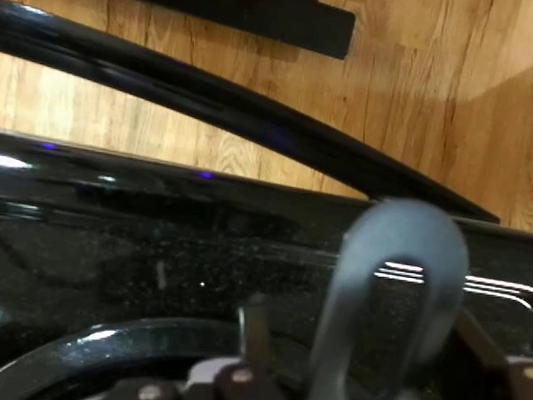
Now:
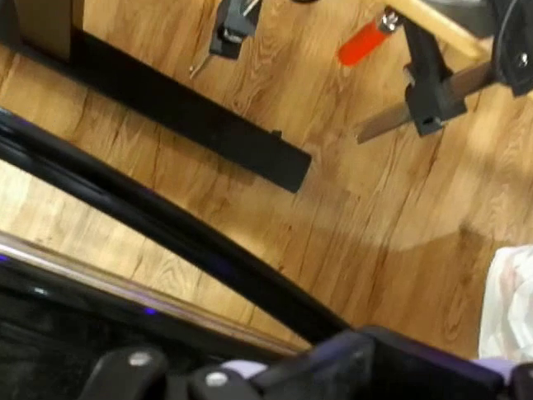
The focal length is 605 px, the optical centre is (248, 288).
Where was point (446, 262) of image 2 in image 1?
[524, 103]
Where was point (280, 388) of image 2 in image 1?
on the gripper
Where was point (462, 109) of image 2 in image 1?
out of view
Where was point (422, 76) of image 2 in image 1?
out of view
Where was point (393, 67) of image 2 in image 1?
out of view
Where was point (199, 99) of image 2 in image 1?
out of view
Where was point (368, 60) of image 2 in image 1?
out of view
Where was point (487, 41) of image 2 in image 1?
out of view
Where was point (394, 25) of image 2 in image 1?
out of view
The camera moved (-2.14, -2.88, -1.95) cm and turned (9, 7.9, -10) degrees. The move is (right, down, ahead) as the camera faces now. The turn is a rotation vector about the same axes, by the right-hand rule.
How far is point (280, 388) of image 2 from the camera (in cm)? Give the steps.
In image 1: it moves with the camera, so can't triangulate
Depth by eye ≈ 12.1 cm
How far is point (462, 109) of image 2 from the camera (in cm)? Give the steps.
In image 1: out of view, so can't triangulate
Depth by eye ≈ 46.4 cm
